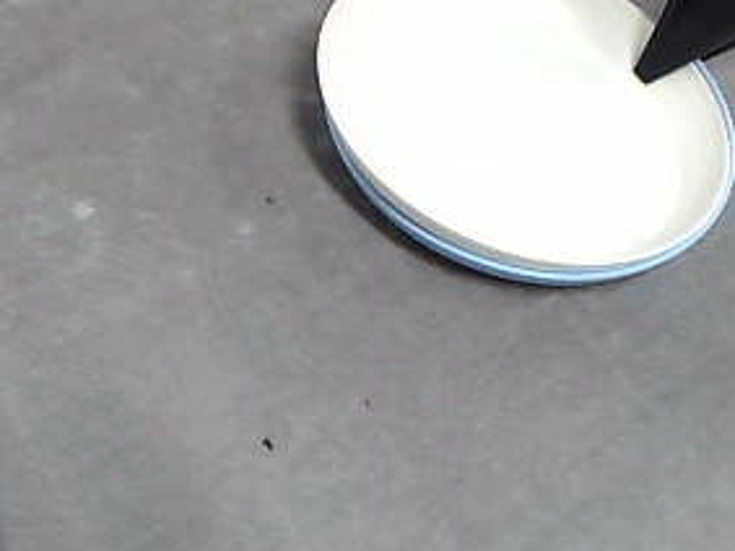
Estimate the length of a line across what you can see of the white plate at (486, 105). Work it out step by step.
Real span ≈ 19.9 cm
Edge pixels: (325, 21), (715, 216)
Apparent span = √((715 − 325)² + (216 − 21)²) = 436 px
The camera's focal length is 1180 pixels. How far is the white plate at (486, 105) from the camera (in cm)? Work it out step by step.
Distance = focal length × real span / apparent span = 1180 × 19.9 / 436 = 53.9 cm
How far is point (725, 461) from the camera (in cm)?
48.1
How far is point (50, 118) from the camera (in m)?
0.530
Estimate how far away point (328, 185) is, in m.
0.536
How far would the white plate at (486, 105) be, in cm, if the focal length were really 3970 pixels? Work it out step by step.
Distance = focal length × real span / apparent span = 3970 × 19.9 / 436 = 181.2 cm
